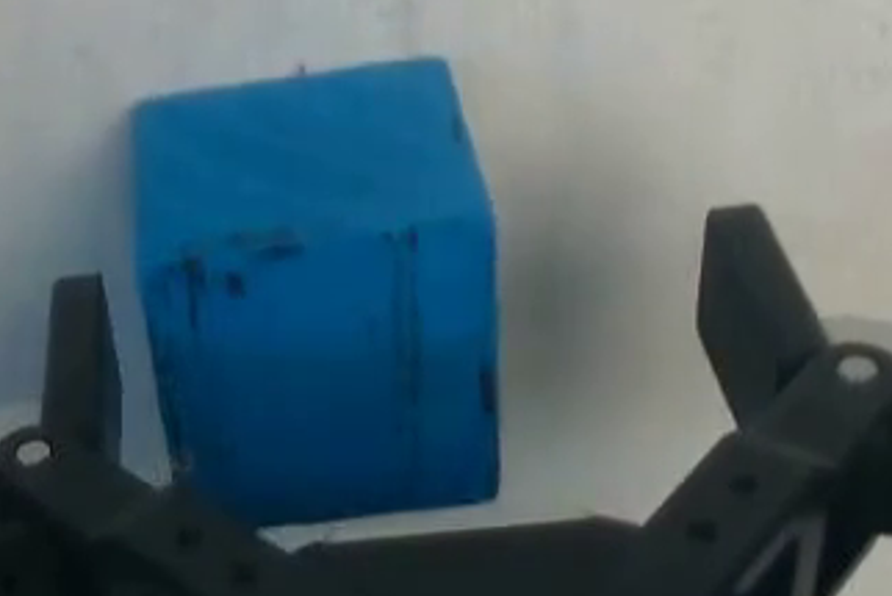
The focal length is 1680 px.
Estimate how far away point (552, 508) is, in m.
0.317
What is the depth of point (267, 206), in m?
0.233
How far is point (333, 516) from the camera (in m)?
0.252
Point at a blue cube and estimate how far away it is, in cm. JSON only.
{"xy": [314, 284], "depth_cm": 22.8}
